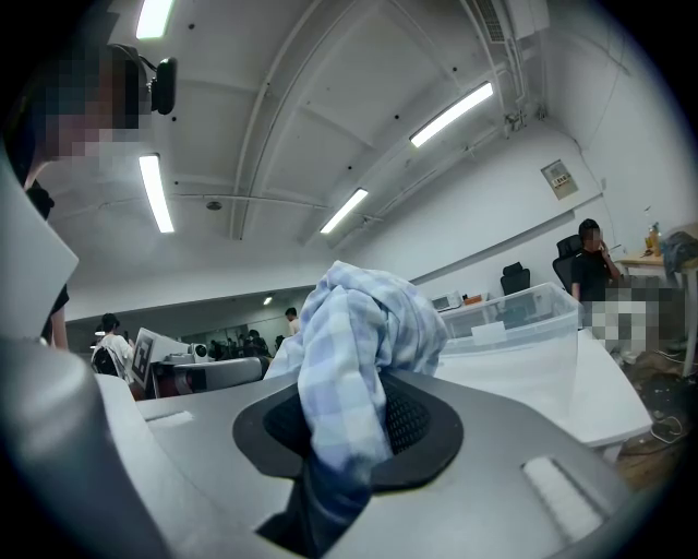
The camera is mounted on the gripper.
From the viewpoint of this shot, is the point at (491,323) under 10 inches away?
No
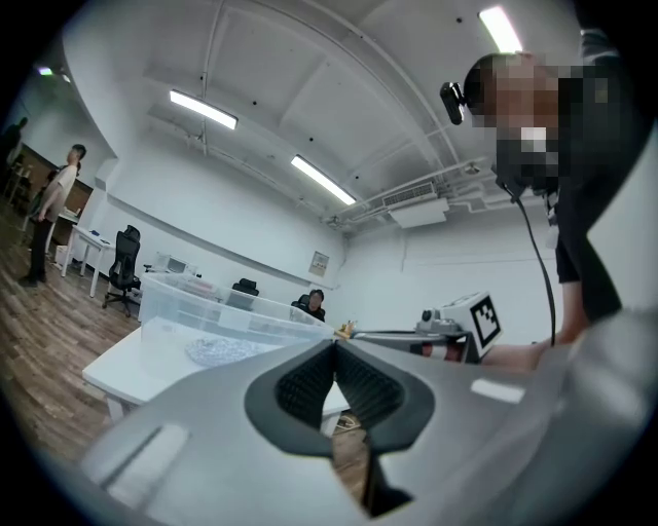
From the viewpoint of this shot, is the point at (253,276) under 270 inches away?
Yes
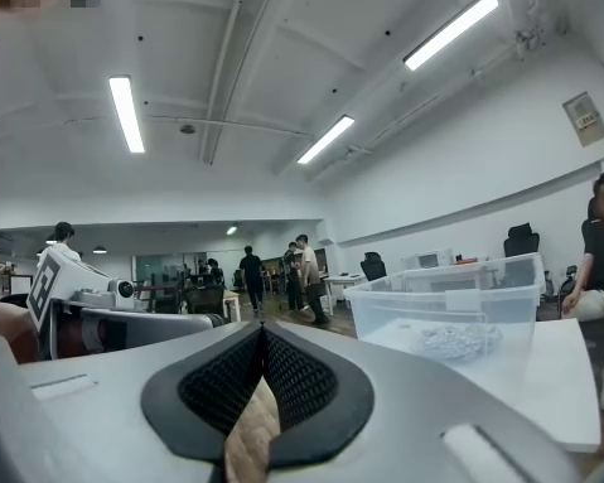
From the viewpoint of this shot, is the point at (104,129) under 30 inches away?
No
